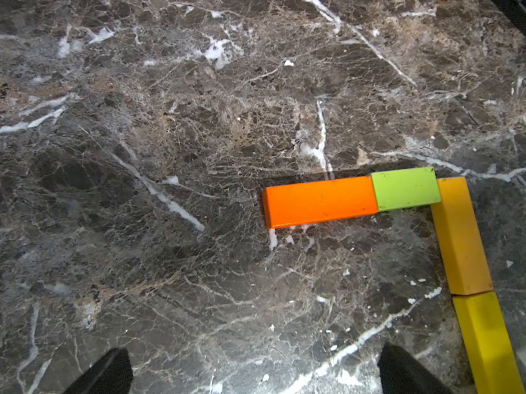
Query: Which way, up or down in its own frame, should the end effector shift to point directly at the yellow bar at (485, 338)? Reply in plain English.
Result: For pointing at the yellow bar at (485, 338), the required vertical shift in the gripper frame is down.
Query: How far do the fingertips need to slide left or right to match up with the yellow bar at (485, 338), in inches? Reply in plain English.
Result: I'd say 7.2 inches right.
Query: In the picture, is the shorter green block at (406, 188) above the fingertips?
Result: Yes.
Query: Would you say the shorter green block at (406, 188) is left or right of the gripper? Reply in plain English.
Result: Right!
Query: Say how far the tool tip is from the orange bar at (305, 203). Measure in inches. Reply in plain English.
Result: roughly 5.1 inches
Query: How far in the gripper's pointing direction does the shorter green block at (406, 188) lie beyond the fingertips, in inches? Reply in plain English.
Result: The shorter green block at (406, 188) is 5.7 inches ahead.
